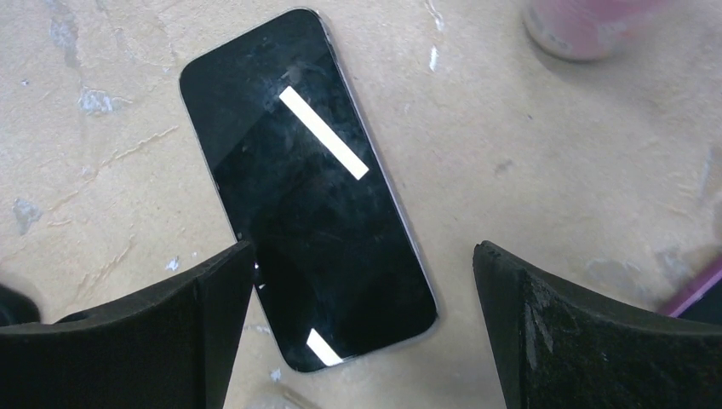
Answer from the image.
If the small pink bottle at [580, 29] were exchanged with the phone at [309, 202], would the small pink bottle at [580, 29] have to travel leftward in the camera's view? Yes
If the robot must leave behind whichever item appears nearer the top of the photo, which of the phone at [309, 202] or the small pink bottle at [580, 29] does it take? The phone
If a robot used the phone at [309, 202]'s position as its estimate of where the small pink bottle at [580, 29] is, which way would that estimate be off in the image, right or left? Left
